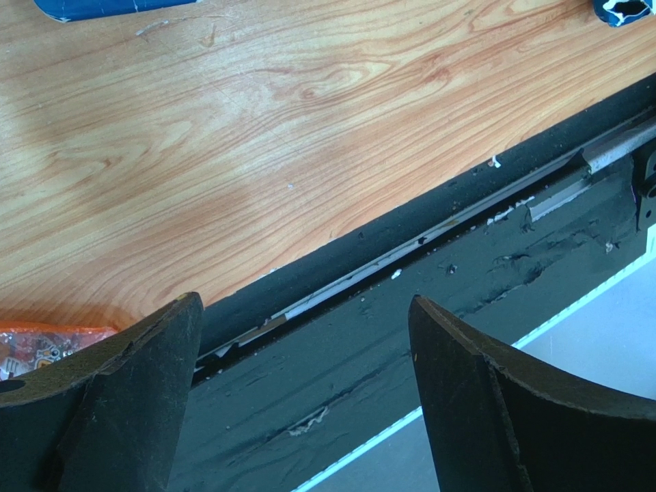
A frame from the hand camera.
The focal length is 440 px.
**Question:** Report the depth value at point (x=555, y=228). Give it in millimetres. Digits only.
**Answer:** 315

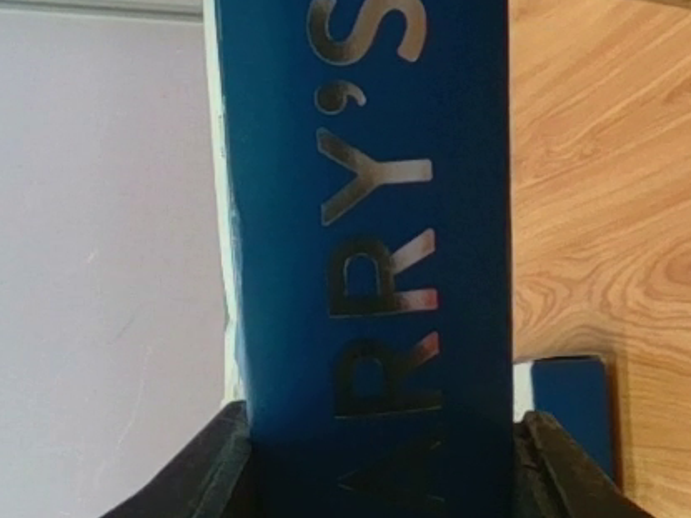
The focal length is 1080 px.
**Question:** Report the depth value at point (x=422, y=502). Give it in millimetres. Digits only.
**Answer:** 129

